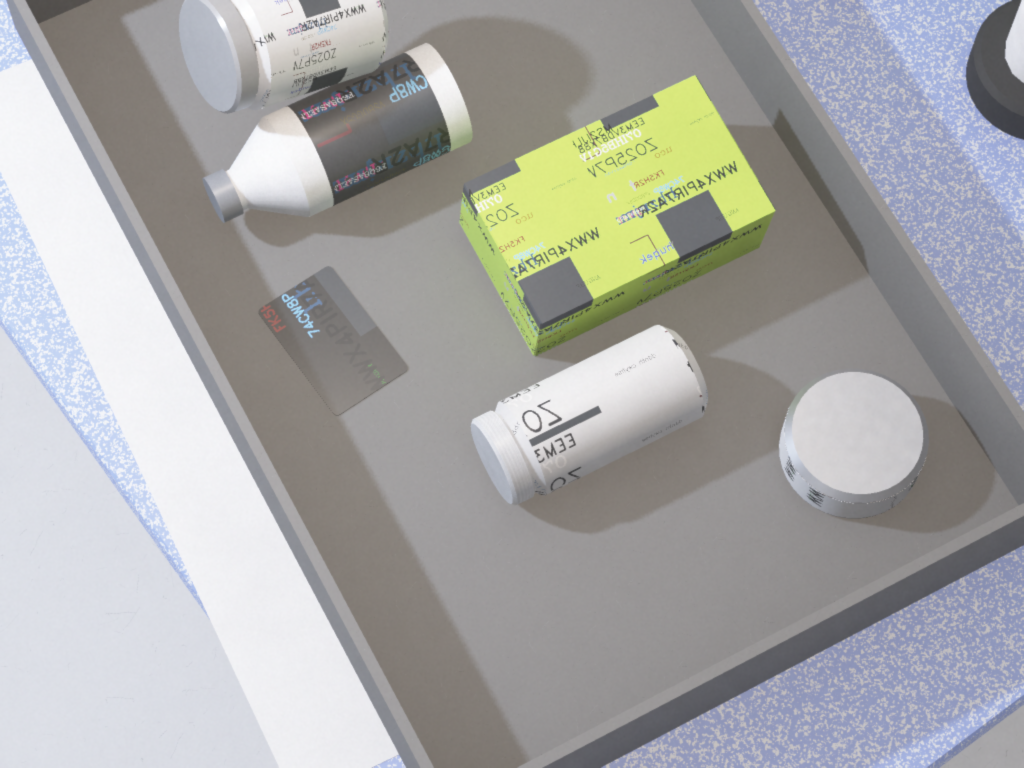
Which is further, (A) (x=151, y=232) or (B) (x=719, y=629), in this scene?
(A) (x=151, y=232)

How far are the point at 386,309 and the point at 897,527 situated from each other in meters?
0.335

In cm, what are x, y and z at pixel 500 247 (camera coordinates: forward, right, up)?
(147.4, -0.7, 8.0)

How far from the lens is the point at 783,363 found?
4.987 feet

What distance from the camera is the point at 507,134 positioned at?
62.14 inches

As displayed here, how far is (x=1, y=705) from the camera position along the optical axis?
216.2 cm

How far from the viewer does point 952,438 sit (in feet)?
4.929

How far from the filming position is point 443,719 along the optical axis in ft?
4.695

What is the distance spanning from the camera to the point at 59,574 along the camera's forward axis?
7.247ft

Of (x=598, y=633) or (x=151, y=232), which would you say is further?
(x=151, y=232)

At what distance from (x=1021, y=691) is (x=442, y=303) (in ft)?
1.362

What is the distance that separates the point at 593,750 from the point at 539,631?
10.1cm

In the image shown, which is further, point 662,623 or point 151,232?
point 151,232

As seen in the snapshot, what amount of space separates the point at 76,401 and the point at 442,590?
0.252 meters

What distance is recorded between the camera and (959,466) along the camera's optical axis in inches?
58.88

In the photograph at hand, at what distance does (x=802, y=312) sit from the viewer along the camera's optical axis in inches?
60.37

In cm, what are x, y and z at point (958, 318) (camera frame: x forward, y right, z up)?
(145.4, 25.9, 3.8)

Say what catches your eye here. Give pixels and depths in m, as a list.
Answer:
- box [615, 215]: 1.484 m
- card [333, 340]: 1.521 m
